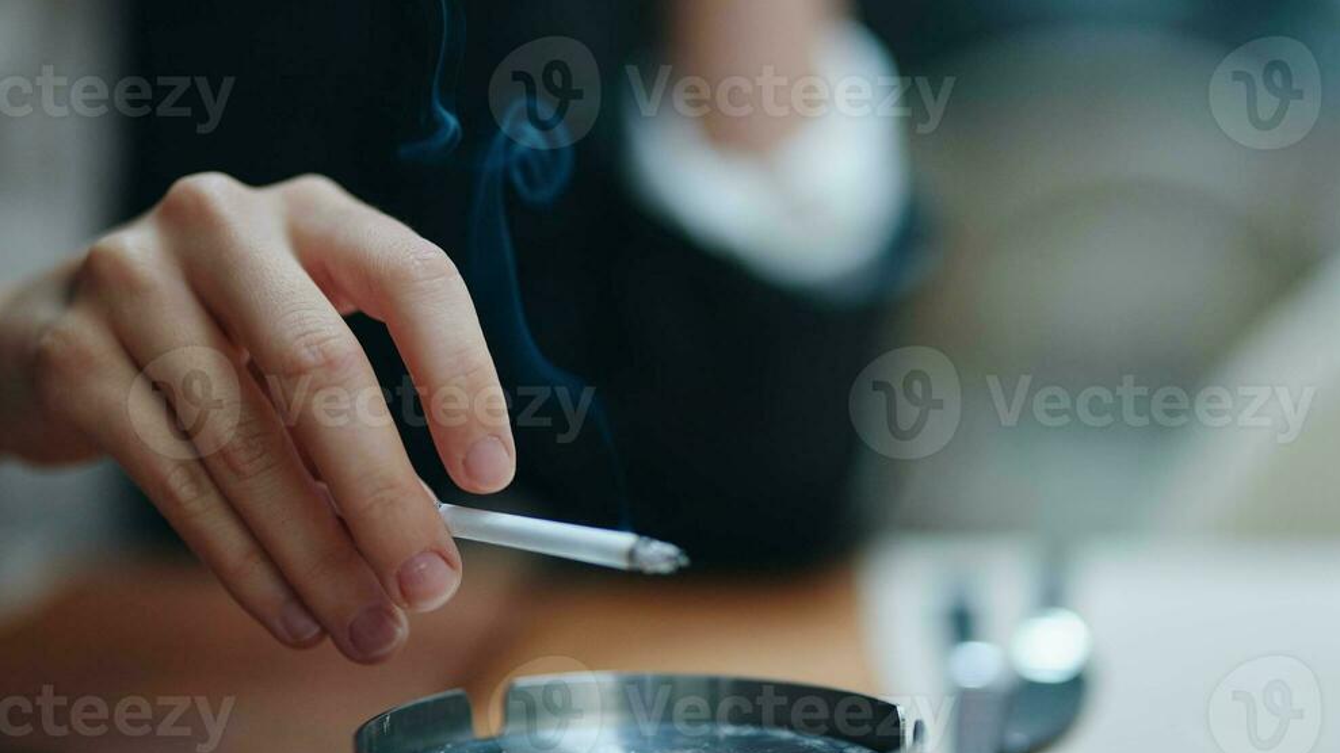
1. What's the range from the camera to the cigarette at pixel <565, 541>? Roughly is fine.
Looks like 51 centimetres.
